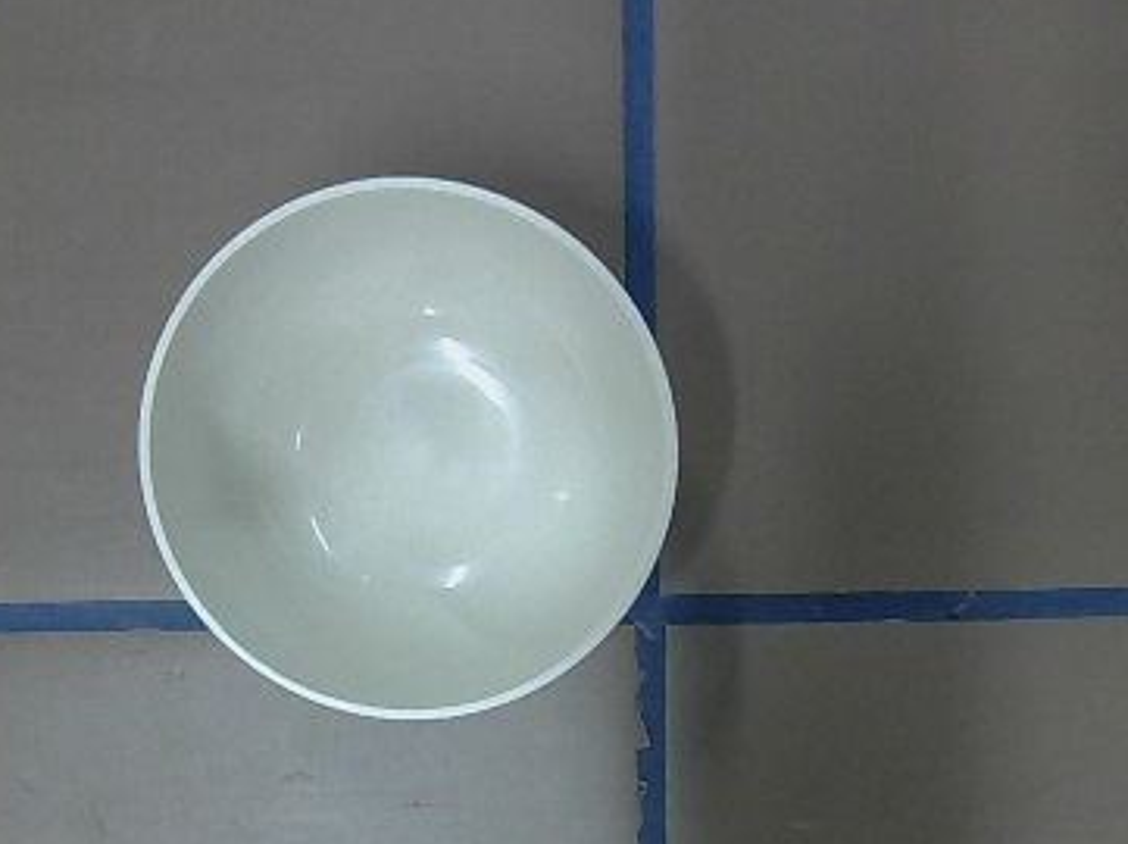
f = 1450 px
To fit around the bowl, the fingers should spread 5.9 inches.
